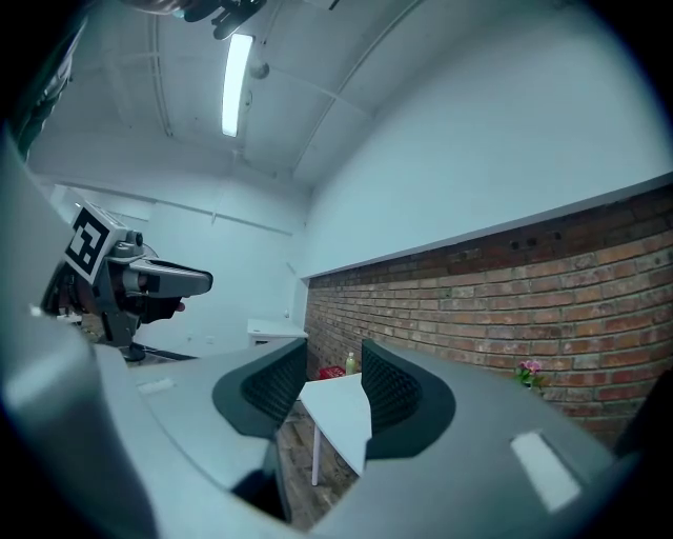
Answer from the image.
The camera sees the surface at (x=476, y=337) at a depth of 513 mm.
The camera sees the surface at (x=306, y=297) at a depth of 2343 mm.
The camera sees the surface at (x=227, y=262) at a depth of 1949 mm.
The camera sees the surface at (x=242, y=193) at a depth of 2150 mm.
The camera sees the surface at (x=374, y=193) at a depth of 1125 mm.
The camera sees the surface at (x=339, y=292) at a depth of 1583 mm.
